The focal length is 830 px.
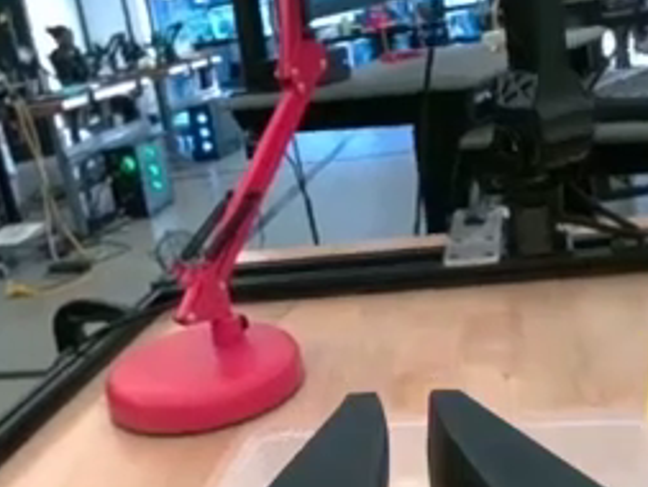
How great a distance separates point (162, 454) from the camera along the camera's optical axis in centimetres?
54.6

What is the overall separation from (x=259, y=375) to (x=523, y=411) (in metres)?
0.184

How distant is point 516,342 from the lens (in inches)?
24.98

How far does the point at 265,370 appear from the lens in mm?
597

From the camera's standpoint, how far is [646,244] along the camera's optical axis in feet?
2.433

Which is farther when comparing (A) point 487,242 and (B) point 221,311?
(A) point 487,242

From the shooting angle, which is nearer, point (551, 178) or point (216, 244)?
point (216, 244)

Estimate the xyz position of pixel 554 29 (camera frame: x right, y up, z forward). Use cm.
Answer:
(19.2, 17.8, 69.7)

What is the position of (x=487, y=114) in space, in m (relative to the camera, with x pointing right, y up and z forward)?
(0.146, 0.115, 0.744)

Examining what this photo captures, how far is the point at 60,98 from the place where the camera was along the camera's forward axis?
15.302 feet

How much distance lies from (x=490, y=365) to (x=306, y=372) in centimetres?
14.1

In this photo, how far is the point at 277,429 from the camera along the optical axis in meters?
0.558

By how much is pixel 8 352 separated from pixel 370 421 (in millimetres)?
3545

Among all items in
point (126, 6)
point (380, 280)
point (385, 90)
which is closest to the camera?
point (380, 280)

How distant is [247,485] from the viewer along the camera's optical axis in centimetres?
46.6

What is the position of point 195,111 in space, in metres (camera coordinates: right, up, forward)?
(-0.848, 0.869, 5.527)

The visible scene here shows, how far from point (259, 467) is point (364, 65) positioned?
108.4 centimetres

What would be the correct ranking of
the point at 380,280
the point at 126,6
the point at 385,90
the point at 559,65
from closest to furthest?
1. the point at 559,65
2. the point at 380,280
3. the point at 385,90
4. the point at 126,6

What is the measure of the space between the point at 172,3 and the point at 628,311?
5.135m

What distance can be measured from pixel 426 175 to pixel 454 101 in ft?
0.386

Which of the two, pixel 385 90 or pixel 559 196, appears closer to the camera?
pixel 559 196

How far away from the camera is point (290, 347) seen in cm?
63.2

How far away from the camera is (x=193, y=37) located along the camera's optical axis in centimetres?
545.3
